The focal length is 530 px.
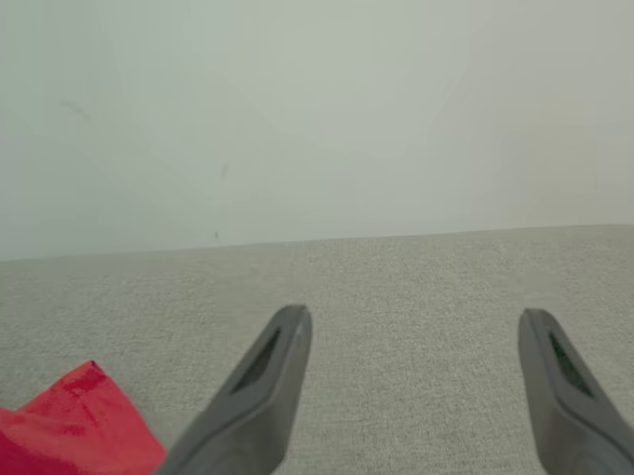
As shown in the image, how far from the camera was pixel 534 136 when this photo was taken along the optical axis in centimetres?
64.7

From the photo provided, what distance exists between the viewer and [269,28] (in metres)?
0.616

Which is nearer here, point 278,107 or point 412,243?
point 412,243

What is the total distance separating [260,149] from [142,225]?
0.184 meters

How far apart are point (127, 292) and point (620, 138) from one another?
60.1 centimetres

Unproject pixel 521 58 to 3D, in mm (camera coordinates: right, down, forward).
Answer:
(241, -215, 607)

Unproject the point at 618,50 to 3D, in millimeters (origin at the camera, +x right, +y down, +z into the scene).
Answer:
(362, -230, 594)

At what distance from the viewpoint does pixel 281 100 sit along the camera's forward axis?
0.649 m

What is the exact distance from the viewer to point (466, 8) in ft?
1.936

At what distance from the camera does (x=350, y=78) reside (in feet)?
2.074

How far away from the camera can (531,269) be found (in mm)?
370

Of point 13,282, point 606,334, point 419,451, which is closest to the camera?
point 419,451

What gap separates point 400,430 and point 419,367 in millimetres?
44

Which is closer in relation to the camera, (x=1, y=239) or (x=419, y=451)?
(x=419, y=451)

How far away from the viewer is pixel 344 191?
2.277 feet

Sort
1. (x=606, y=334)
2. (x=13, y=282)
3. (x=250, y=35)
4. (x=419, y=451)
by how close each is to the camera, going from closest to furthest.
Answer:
(x=419, y=451) → (x=606, y=334) → (x=13, y=282) → (x=250, y=35)

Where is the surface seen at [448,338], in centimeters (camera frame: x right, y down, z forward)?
(7.4, 5.7, 29.4)

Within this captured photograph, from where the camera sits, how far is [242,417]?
81 millimetres

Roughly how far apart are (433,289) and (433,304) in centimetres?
2.2

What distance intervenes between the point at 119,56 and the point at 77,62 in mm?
46

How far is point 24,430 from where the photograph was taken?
0.760 ft

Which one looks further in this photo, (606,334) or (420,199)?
(420,199)

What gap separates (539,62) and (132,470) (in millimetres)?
595
